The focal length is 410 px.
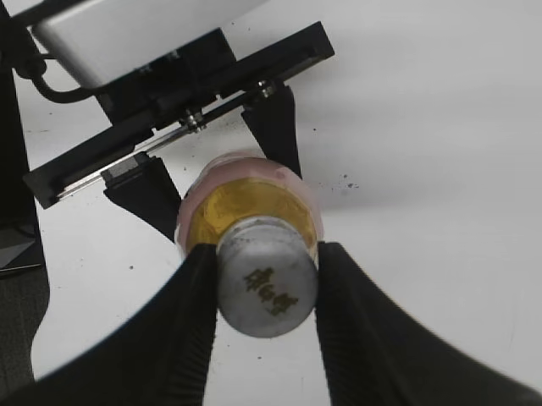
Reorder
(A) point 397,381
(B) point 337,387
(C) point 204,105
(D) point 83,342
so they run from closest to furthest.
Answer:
(A) point 397,381
(B) point 337,387
(C) point 204,105
(D) point 83,342

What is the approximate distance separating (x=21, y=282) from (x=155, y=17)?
0.332 metres

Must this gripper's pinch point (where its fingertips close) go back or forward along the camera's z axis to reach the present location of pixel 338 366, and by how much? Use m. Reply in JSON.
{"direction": "back", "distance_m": 0.030}

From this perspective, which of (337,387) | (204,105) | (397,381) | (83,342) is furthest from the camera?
(83,342)

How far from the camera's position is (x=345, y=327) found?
83mm

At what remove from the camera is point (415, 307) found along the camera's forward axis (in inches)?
14.98

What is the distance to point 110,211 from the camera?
1.108ft

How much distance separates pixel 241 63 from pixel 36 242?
254 millimetres

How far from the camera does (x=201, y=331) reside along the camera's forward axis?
0.094m

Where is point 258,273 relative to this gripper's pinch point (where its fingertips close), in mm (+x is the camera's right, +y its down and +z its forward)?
(-2, -4, -18)

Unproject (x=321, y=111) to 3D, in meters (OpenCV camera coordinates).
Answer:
(0.041, -0.065, 0.355)

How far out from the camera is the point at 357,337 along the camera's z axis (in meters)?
0.074

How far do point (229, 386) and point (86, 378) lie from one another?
33.5 centimetres

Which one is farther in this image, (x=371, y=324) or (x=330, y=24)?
(x=330, y=24)

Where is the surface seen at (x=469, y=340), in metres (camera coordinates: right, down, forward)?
(0.183, 0.143, 0.390)

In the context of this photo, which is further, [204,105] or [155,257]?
[155,257]

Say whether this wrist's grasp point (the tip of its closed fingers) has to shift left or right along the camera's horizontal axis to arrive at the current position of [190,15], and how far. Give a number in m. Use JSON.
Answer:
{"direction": "left", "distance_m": 0.024}

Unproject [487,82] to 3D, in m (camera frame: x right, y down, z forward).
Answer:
(0.190, -0.093, 0.372)

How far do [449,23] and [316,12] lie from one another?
0.118 meters

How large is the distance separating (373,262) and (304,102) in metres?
0.154

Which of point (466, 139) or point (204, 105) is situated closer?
point (204, 105)

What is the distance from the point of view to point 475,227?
38.2cm

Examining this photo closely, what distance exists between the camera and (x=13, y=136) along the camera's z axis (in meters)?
0.331

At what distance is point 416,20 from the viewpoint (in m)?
0.359

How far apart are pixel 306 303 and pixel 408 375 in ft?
0.153

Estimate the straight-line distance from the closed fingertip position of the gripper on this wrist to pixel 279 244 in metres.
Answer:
0.020

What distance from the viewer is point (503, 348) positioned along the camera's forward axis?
1.297 feet
